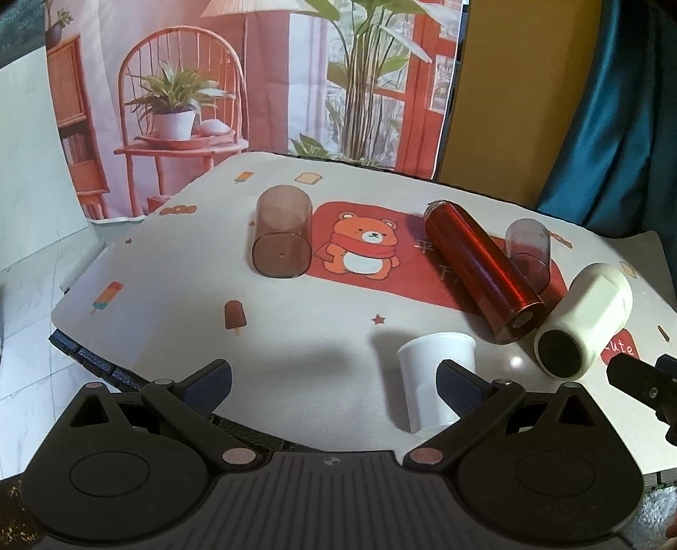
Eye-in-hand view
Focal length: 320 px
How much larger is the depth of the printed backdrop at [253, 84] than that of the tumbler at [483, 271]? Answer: approx. 0.353 m
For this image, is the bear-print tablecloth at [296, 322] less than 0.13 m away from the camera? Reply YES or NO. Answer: NO
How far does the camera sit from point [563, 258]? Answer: approx. 0.428 m
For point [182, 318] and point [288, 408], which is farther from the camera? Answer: point [182, 318]
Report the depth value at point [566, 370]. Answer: approx. 0.241 m
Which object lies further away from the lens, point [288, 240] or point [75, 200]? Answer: point [75, 200]
